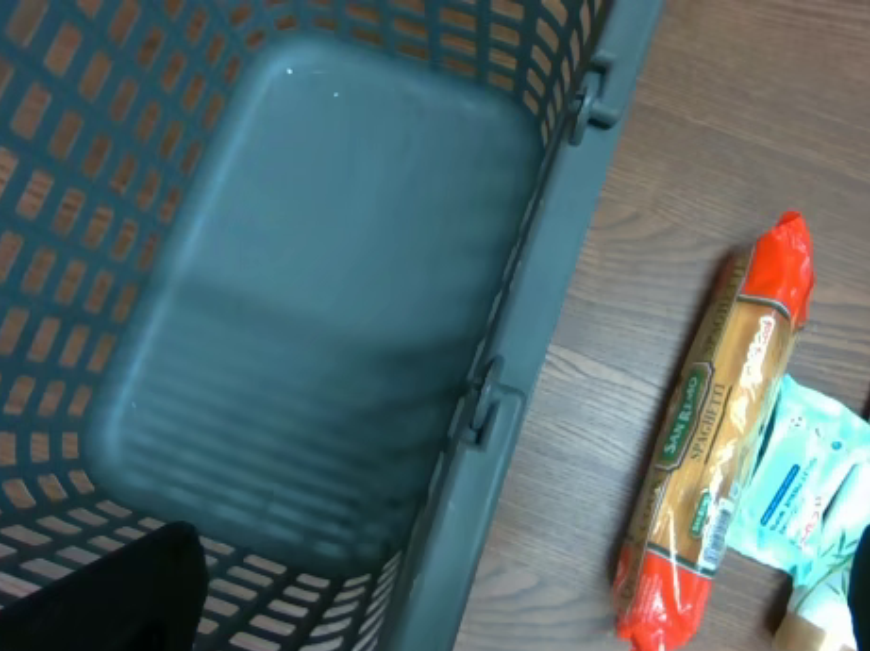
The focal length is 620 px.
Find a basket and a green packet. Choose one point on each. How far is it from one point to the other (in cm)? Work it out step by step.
Basket: pixel (257, 195), depth ≈ 44.2 cm
Green packet: pixel (819, 440), depth ≈ 42.4 cm
Gap across the image ≈ 43.5 cm
Depth gap = 44.2 - 42.4 = 1.8 cm
Total distance = sqrt(gap across the image^2 + depth gap^2) = sqrt(43.5^2 + 1.8^2) = 43.5 cm
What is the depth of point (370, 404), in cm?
42.4
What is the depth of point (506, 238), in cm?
44.4
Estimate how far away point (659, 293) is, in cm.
46.9
